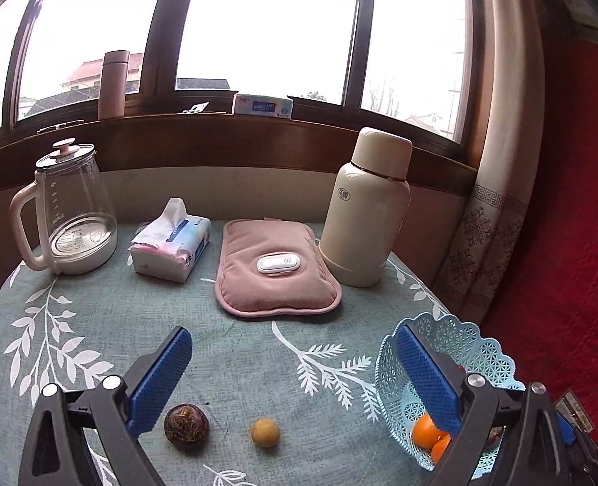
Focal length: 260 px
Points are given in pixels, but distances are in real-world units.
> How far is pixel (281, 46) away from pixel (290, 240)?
About 55.7 cm apart.
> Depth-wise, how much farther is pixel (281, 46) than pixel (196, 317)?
Estimated 26.6 cm.
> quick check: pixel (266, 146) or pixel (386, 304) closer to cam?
Looks like pixel (386, 304).
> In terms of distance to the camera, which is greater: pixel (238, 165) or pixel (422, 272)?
Pixel (422, 272) is deeper.
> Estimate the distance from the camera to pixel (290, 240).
40.5 cm or so.
